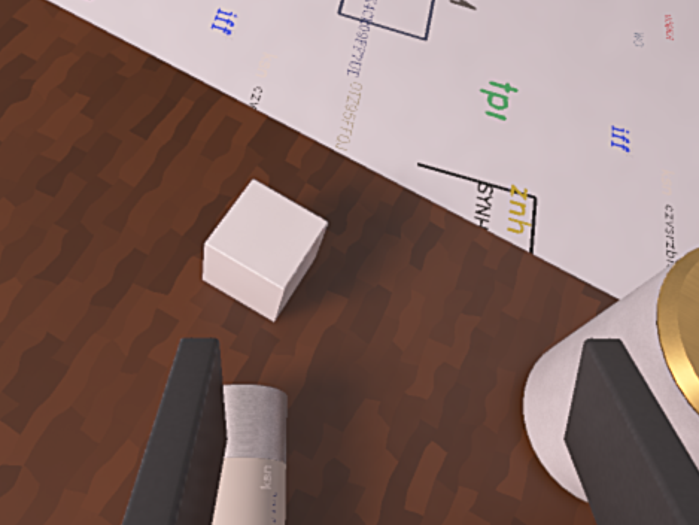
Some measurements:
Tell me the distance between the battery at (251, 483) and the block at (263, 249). approx. 8.8 centimeters
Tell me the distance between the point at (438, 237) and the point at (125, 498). approx. 17.8 centimeters
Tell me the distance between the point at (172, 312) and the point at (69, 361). approx. 4.4 centimeters
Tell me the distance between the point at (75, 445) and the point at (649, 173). approx. 31.5 centimeters
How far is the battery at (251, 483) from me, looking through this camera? approx. 24.9 centimeters
